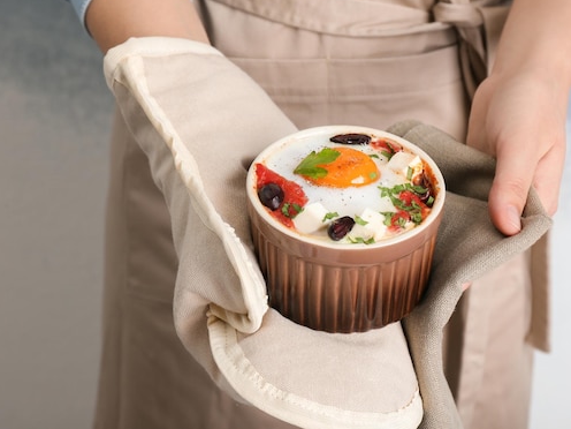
Looking at this photo, what's the depth of the ribbed ceramic dish?
a: 53.1 centimeters b: 111.0 centimeters
=> a
How long is the black olive seen at (351, 138) in reality?
=> 2.1 centimeters
Hey, how wide's the ribbed ceramic dish?
a: 9.6 centimeters b: 3.5 centimeters c: 5.8 centimeters
=> a
Give the depth of the egg yolk relative to the camera.
a: 55.1 centimeters b: 35.0 centimeters c: 136.6 centimeters d: 86.7 centimeters
=> a
